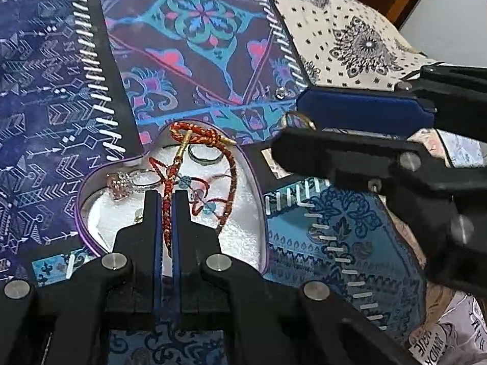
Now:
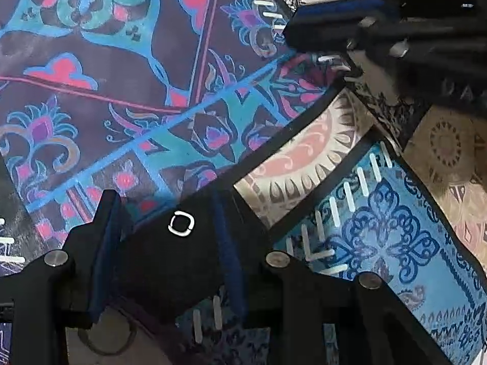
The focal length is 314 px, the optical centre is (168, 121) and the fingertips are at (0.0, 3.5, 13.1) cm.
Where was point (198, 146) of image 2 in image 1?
[245, 123]
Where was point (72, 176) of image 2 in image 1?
[169, 114]
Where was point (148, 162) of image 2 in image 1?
[217, 121]
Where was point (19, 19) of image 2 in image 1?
[150, 17]
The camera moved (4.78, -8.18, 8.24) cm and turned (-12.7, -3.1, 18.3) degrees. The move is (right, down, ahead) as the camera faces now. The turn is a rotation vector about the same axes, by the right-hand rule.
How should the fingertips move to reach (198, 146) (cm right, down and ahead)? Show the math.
Same point in image 1: (245, 123)
Lens distortion: small
With the camera's turn undone = (245, 123) rotated by (12.7, 3.1, -18.3) degrees = (251, 24)
Shift in y = 24 - 146 = -122 px
Pixels from centre = 24 - 121 = -97 px
Depth = (focal length * move down - pixels from centre * move ahead) / shift = (314 * (-8.18) - (-97) * 8.24) / (-122) = (-2568.52 - (-799.28)) / (-122) = -1769.24 / (-122) = 14.5 cm
Right of the camera = (x - centre x) * depth / focal length = (198 - 168) * 14.5 / 314 = 1.4 cm
Down from the camera = (y - centre y) * depth / focal length = (146 - 121) * 14.5 / 314 = 1.2 cm
Offset = (right, down, depth) - fingertips = (1.4, 1.2, 14.5) - (0.0, 3.5, 13.1) = (1.4, -2.3, 1.4) cm
If I closed now, would that point be between the fingertips? no
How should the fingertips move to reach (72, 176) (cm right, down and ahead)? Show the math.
Same point in image 1: (169, 114)
Lens distortion: small
With the camera's turn undone = (169, 114) rotated by (12.7, 3.1, -18.3) degrees = (172, 41)
Shift in y = 41 - 176 = -135 px
Pixels from centre = 41 - 121 = -80 px
Depth = (focal length * move down - pixels from centre * move ahead) / shift = (314 * (-8.18) - (-80) * 8.24) / (-135) = (-2568.52 - (-659.2)) / (-135) = -1909.32 / (-135) = 14.1 cm
Right of the camera: about -4.5 cm
Down from the camera: about 2.6 cm
Offset = (right, down, depth) - fingertips = (-4.5, 2.6, 14.1) - (0.0, 3.5, 13.1) = (-4.5, -0.9, 1.0) cm
If I closed now, would that point be between the fingertips? maybe
